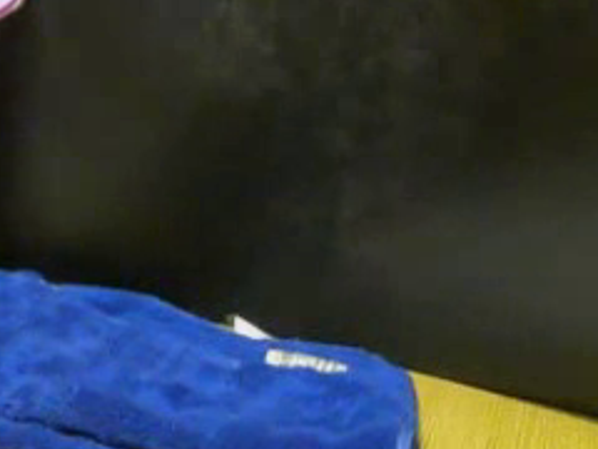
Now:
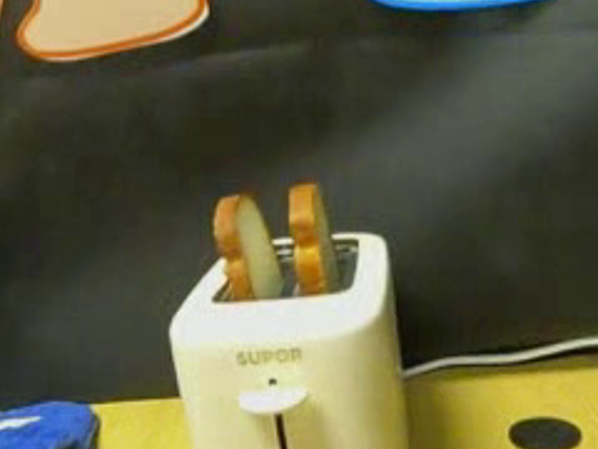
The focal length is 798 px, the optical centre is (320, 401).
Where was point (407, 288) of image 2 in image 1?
out of view
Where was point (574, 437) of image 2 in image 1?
out of view
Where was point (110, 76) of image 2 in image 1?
out of view
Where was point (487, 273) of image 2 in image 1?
out of view
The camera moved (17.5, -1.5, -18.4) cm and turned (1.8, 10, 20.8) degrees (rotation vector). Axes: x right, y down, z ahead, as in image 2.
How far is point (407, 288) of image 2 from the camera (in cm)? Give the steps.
Match in image 1: out of view, so can't triangulate
Depth ≈ 65.2 cm
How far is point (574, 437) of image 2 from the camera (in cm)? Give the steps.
Match in image 1: out of view, so can't triangulate
Depth ≈ 57.2 cm
